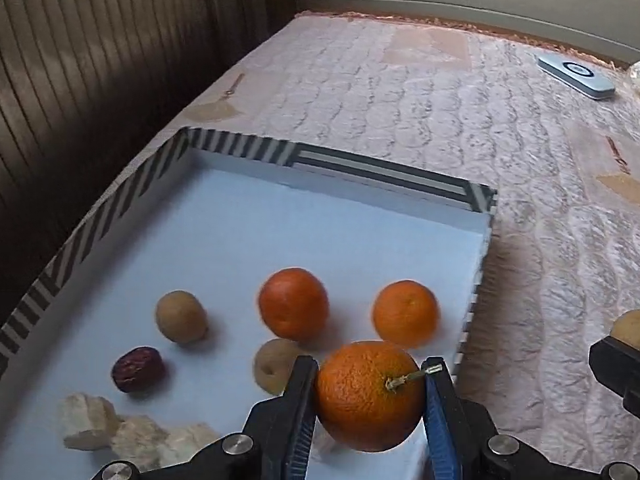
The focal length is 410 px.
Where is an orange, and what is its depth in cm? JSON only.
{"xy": [370, 418], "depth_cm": 10.0}
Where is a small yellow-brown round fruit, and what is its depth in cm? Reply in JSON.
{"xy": [180, 317], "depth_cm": 18.0}
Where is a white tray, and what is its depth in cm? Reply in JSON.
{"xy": [216, 210], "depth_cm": 25.5}
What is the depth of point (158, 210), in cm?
25.6
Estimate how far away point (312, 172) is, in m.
0.255
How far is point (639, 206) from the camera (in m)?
0.274
